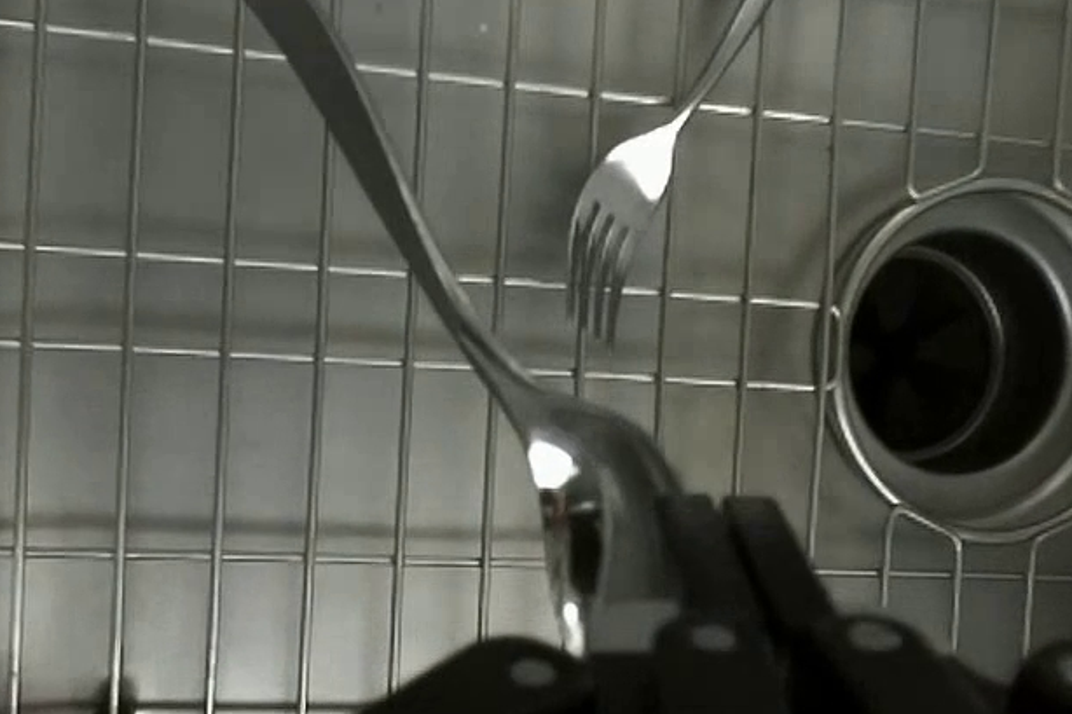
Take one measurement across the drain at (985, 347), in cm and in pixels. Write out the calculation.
Physical span ≈ 12.1 cm
Opposite edges: (985, 180), (985, 540)
Span in pixels = 540 - 180 = 360 px
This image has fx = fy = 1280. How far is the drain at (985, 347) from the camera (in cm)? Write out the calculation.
Depth = focal length · physical span / span in pixels = 1280 · 12.1 / 360 = 43.0 cm
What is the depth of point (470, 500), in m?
0.40
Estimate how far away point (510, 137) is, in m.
0.39
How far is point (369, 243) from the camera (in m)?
0.39
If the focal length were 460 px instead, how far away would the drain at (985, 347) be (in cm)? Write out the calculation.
Depth = focal length · physical span / span in pixels = 460 · 12.1 / 360 = 15.5 cm
